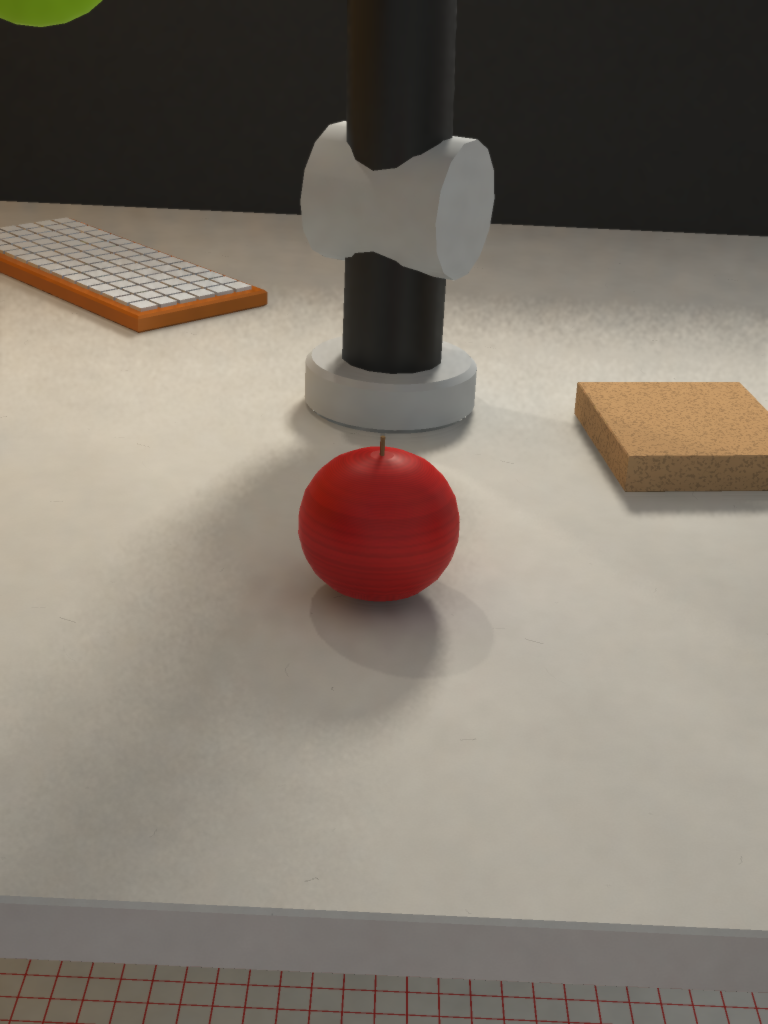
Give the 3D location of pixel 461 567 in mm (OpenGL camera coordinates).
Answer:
(43, -31, -837)

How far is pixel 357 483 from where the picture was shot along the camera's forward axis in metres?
0.76

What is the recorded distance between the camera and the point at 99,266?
1296 mm

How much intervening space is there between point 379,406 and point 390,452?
0.750 ft

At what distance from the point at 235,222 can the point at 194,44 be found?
0.18 meters

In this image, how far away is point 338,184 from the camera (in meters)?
0.98

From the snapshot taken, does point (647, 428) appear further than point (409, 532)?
Yes

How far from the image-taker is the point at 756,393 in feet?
3.68

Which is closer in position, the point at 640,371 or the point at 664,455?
the point at 664,455

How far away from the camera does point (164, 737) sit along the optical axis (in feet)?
2.20

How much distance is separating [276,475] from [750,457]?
0.968 feet

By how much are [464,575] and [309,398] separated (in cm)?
26.0

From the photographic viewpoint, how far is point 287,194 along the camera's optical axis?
1.56 m

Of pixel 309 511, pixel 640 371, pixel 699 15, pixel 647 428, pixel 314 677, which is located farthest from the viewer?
pixel 699 15

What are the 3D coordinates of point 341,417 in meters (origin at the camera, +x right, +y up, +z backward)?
(-0.029, 0.063, -1.018)

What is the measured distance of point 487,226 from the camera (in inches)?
40.34

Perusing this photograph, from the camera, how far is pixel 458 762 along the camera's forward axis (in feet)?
2.17

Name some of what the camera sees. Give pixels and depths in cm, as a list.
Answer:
- keyboard (119, 276): 127.2 cm
